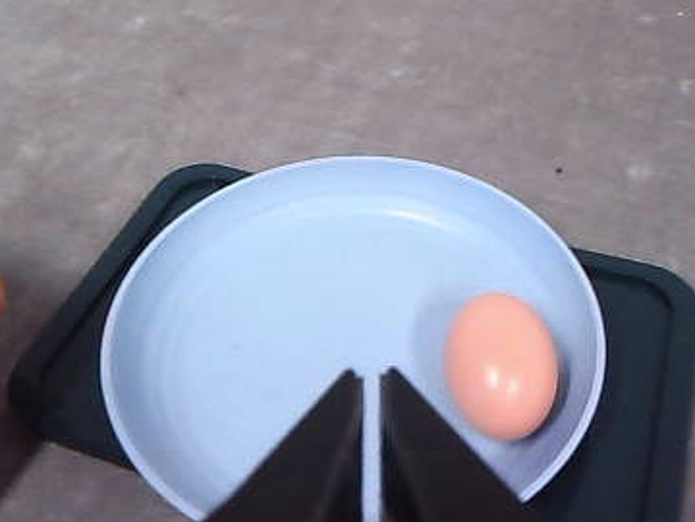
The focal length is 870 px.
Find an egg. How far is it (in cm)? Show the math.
Pixel: (502, 366)
Edges: (501, 294), (501, 439)
Span in pixels = 439 − 294 = 145 px
Actual span ≈ 5.5 cm
Distance = focal length × actual span ÷ span in pixels = 870 × 5.5 ÷ 145 = 33.0 cm
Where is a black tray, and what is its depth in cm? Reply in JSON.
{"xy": [614, 497], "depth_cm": 32.7}
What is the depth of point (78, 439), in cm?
34.9
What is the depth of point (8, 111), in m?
0.517
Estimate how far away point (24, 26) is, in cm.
58.7
